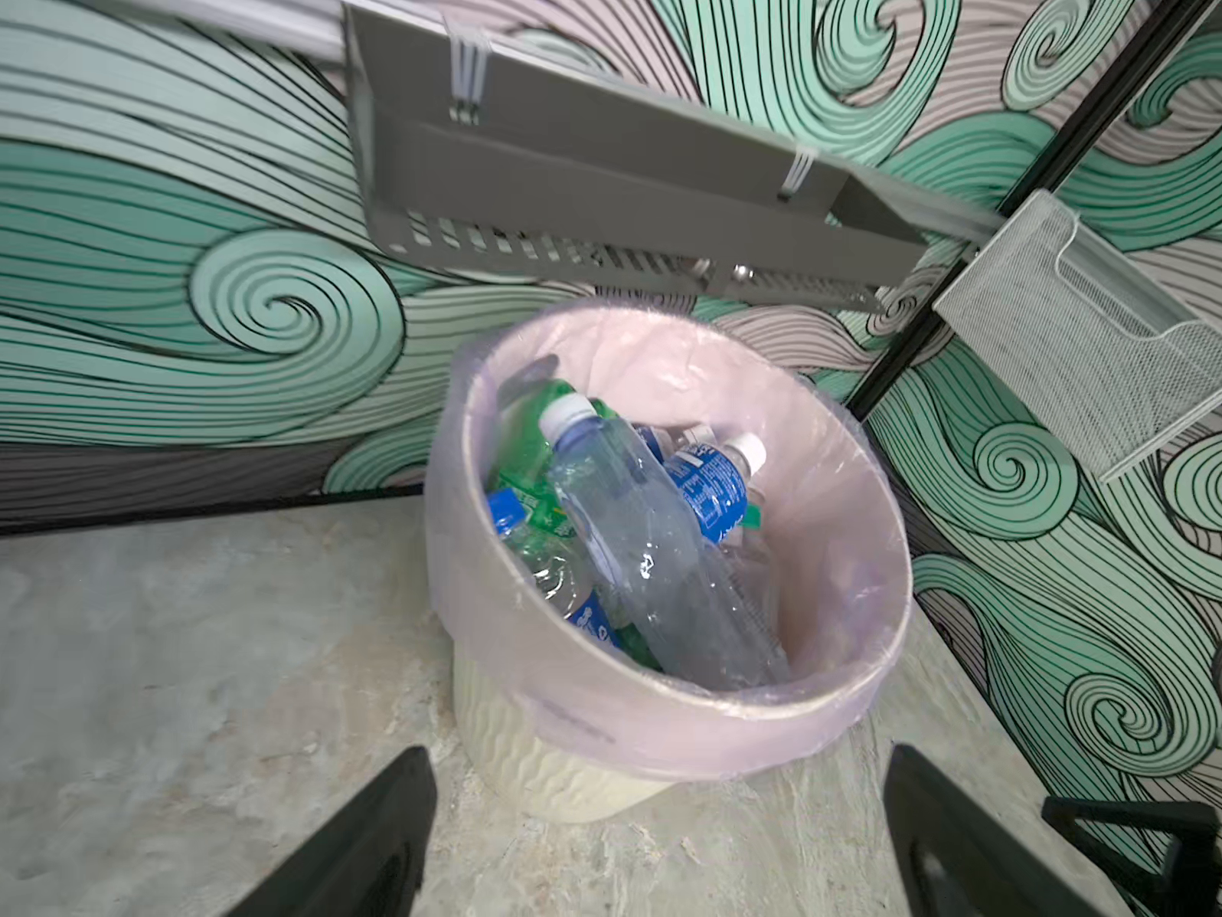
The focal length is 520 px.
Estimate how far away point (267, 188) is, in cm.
34.2
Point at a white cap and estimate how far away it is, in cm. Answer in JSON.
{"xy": [566, 411], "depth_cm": 32.8}
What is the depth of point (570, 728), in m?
0.236
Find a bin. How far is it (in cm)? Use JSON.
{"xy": [581, 730], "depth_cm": 23.2}
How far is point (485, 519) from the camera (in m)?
0.210
